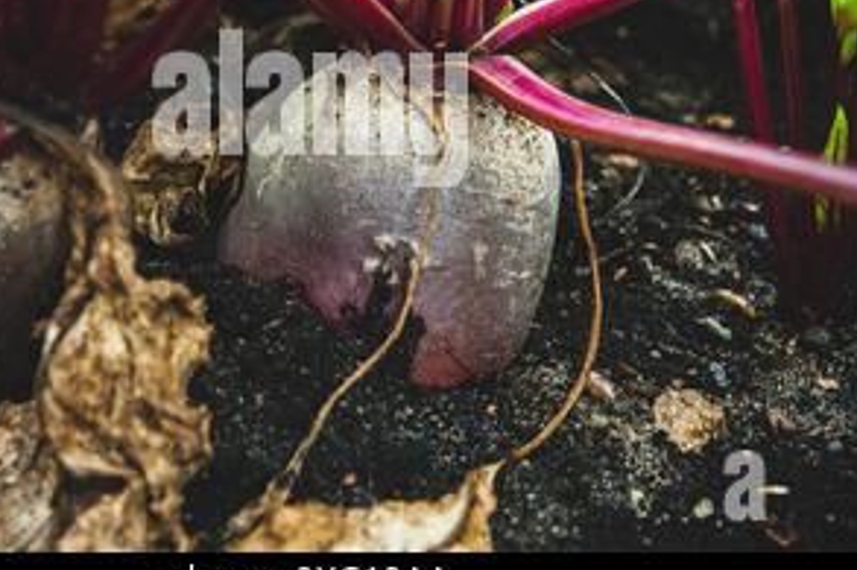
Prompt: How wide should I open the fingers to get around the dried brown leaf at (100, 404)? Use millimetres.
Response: Maybe 42 mm.

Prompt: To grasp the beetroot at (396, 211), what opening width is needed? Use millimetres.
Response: roughly 75 mm

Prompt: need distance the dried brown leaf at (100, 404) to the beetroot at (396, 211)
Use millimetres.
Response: roughly 88 mm

